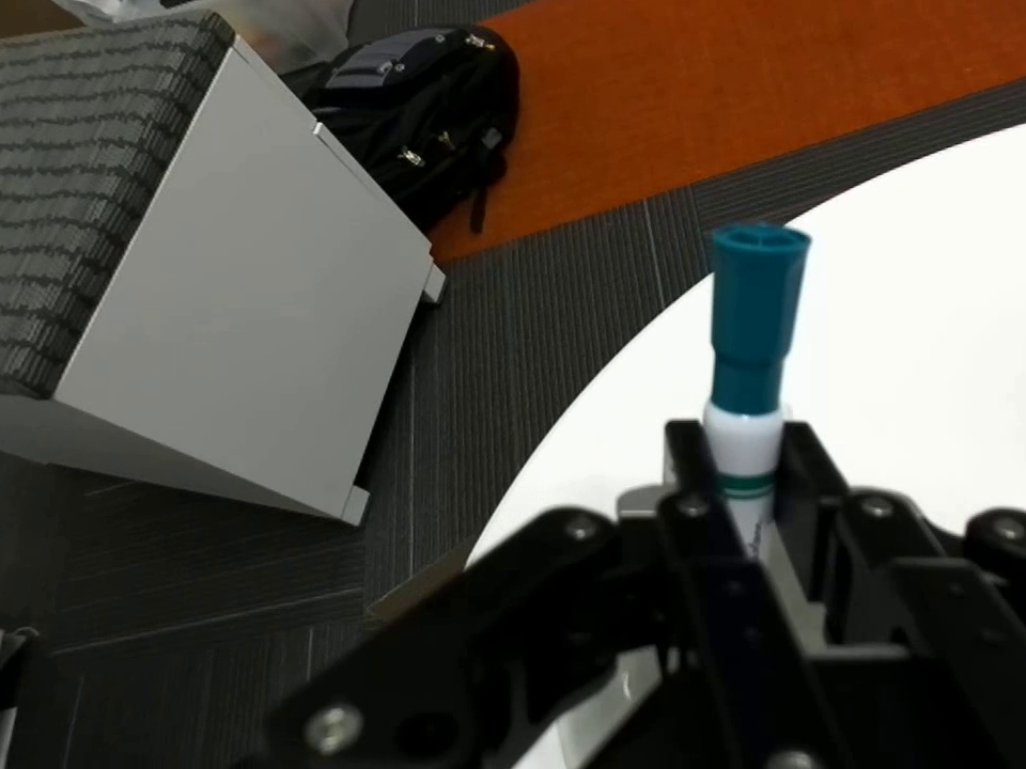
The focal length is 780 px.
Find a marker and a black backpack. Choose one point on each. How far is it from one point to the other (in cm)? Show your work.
Marker: pixel (757, 309), depth ≈ 14.6 cm
Black backpack: pixel (416, 119), depth ≈ 127.1 cm
Offset in the image plane ≈ 52.5 cm
Depth offset = 127.1 - 14.6 = 112.5 cm
Total distance = √(offset in the image plane² + depth offset²) = √(52.5² + 112.5²) = 124.1 cm
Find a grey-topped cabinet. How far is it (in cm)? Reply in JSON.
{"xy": [245, 278], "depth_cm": 93.4}
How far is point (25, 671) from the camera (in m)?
1.259
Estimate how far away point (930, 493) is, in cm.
26.9
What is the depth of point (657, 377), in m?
0.321
